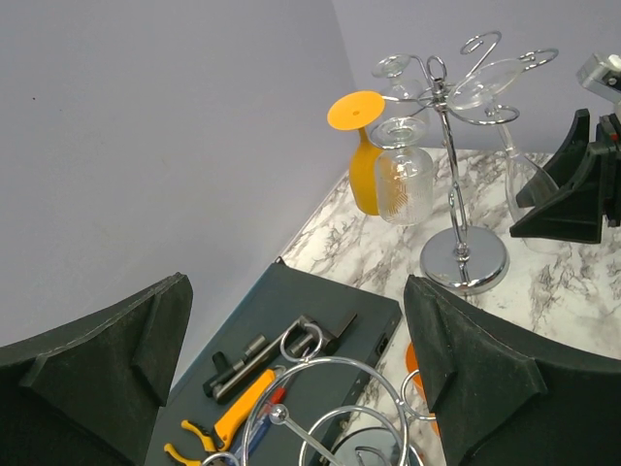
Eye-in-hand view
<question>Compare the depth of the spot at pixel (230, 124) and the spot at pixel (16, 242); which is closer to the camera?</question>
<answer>The spot at pixel (16, 242).</answer>
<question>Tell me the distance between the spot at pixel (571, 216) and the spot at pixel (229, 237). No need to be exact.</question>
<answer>57 cm.</answer>
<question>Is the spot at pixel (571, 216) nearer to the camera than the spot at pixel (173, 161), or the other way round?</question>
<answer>The spot at pixel (571, 216).</answer>
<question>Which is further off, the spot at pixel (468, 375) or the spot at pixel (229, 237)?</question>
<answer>The spot at pixel (229, 237).</answer>
